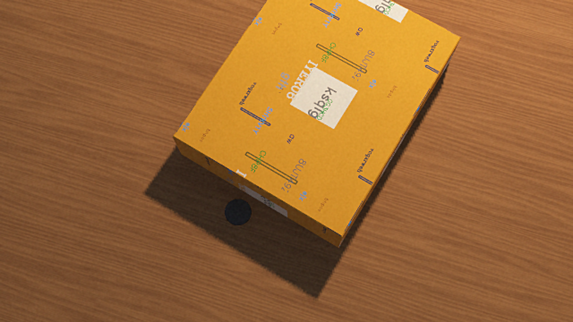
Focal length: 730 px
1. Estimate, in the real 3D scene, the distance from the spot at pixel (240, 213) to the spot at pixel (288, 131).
2.7in.
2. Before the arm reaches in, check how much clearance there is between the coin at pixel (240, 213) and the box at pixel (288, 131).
0.2in.
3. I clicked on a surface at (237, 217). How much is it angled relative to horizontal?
0 degrees.
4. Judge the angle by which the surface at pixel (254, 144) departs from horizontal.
0 degrees.
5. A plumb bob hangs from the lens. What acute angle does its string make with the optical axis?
17 degrees.
